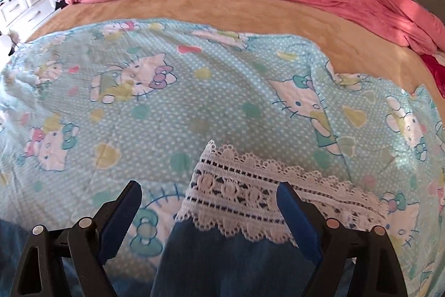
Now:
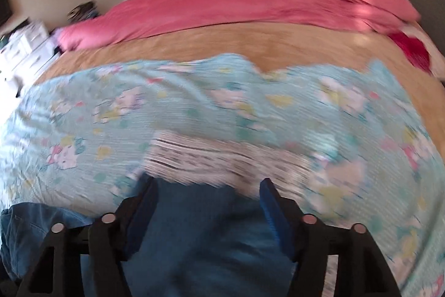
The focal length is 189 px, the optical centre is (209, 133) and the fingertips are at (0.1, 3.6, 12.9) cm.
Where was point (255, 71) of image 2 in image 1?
[328, 69]
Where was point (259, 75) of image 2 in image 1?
[332, 75]
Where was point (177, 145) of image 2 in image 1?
[243, 173]
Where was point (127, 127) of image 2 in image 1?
[146, 118]
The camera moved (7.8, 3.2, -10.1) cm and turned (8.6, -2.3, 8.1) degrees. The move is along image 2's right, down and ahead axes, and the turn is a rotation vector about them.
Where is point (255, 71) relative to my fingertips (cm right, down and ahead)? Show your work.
Same point in image 1: (328, 69)
Lens distortion: too large to triangulate
Depth by eye ≈ 31.2 cm
Right of the camera ≈ 8.1 cm
Down from the camera ≈ -10.9 cm
From the fingertips = (right, down, depth) - fingertips = (8.1, -10.9, 31.2) - (0.1, 3.6, 12.9) = (8.0, -14.5, 18.3) cm
Would closing now pinch that exact spot? no
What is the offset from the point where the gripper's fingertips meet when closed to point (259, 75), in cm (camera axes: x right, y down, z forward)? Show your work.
Same point in image 1: (332, 75)
Lens distortion: too large to triangulate
Depth by eye ≈ 31.4 cm
Right of the camera ≈ 8.9 cm
Down from the camera ≈ -10.4 cm
From the fingertips = (right, down, depth) - fingertips = (8.9, -10.4, 31.4) - (0.1, 3.6, 12.9) = (8.8, -14.0, 18.5) cm
Would closing now pinch that exact spot? no
